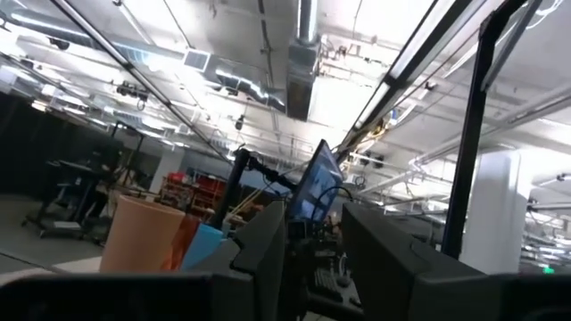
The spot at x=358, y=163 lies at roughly 4.82m from the camera.
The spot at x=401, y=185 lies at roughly 4.80m from the camera.
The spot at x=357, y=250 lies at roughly 0.09m from the camera.
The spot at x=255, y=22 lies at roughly 2.62m from the camera.
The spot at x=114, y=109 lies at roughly 4.74m from the camera.
